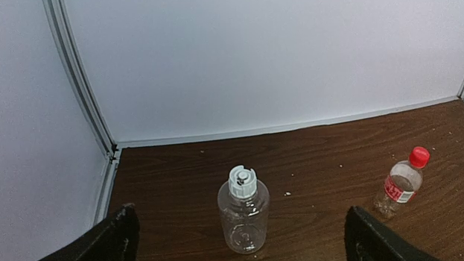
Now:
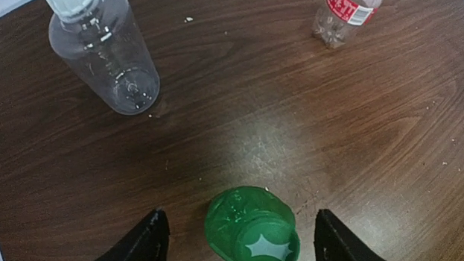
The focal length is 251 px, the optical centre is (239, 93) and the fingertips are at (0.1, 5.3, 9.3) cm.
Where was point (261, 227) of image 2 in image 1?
out of view
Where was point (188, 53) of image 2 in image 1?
[286, 218]
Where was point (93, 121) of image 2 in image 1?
[211, 252]
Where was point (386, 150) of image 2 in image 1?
out of view
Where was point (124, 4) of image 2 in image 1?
[266, 194]
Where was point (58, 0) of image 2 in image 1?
[240, 190]
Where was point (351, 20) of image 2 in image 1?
[399, 200]
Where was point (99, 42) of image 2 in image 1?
[248, 215]
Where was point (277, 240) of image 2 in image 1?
out of view
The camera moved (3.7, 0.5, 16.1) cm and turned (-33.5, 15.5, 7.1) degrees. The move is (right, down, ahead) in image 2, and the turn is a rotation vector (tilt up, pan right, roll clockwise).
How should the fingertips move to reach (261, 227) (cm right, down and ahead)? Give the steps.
Same point in image 1: out of view, so can't triangulate
Depth ≈ 10.7 cm
Right of the camera ≈ 1.0 cm
Down from the camera ≈ 6.4 cm
Offset = (right, down, depth) − fingertips = (1.0, 6.4, 10.7) − (0.1, 5.3, 9.3) = (0.9, 1.1, 1.4) cm
Is that point where the fingertips would close? maybe
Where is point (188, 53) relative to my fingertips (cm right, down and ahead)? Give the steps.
Same point in image 1: (286, 218)
Lens distortion: too large to triangulate
Depth ≈ 30.5 cm
Right of the camera ≈ -6.4 cm
Down from the camera ≈ -4.9 cm
Offset = (right, down, depth) − fingertips = (-6.4, -4.9, 30.5) − (0.1, 5.3, 9.3) = (-6.5, -10.2, 21.2) cm
Is that point where the fingertips would close? no
